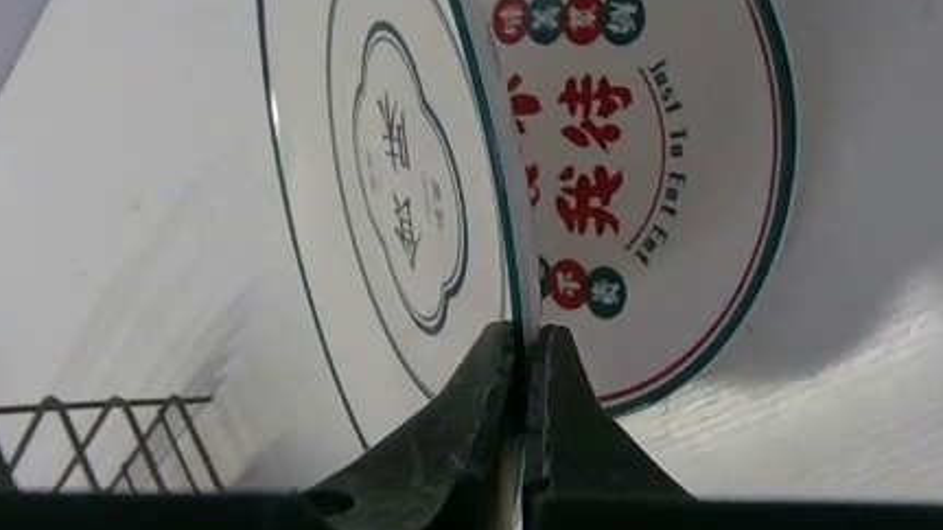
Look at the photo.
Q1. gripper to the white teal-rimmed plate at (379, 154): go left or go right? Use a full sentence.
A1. With respect to the fingers, the white teal-rimmed plate at (379, 154) is located on the left.

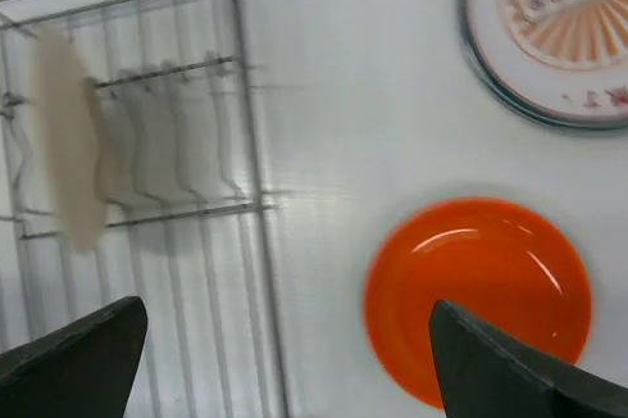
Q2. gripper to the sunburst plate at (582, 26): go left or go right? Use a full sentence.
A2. With respect to the fingers, the sunburst plate at (582, 26) is located on the right.

